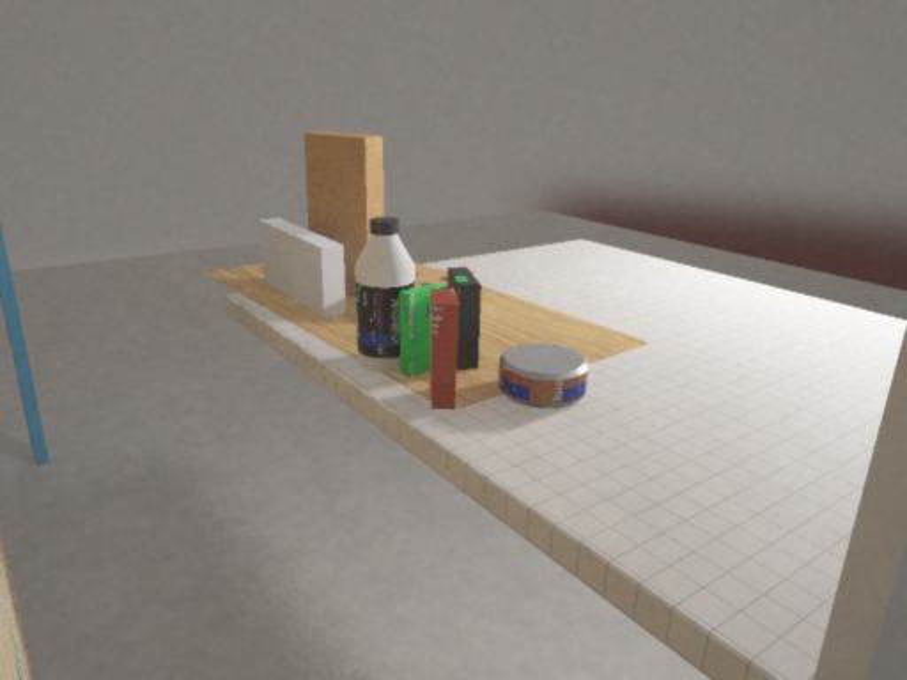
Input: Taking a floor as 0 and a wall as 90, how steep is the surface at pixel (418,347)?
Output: About 90 deg
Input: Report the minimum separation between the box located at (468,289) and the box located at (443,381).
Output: About 46 mm
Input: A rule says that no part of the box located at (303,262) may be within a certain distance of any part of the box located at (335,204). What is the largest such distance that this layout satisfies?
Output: About 14 mm
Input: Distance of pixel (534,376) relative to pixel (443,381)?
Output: About 82 mm
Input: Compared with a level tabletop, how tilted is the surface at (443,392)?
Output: About 90 deg
